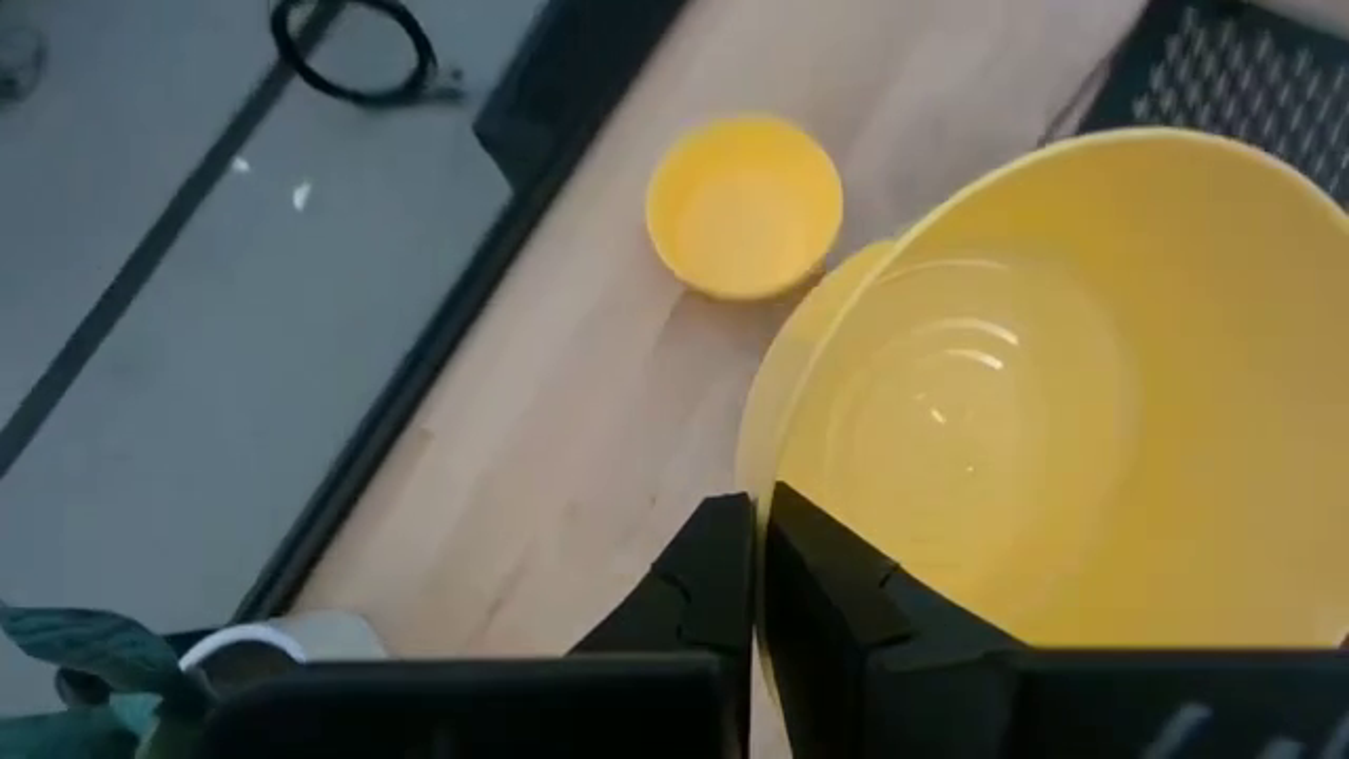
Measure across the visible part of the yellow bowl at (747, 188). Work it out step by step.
Physical size: about 12.2 cm
Opposite edges: (646, 207), (842, 207)
Apparent size = 842 - 646 = 196 px
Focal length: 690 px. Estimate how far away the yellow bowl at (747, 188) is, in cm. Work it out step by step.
Depth = focal length * physical size / apparent size = 690 * 12.2 / 196 = 42.9 cm
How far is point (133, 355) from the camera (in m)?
1.496
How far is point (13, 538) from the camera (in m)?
1.443
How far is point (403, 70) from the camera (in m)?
1.546
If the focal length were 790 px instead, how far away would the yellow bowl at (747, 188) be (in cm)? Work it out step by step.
Depth = focal length * physical size / apparent size = 790 * 12.2 / 196 = 49.2 cm
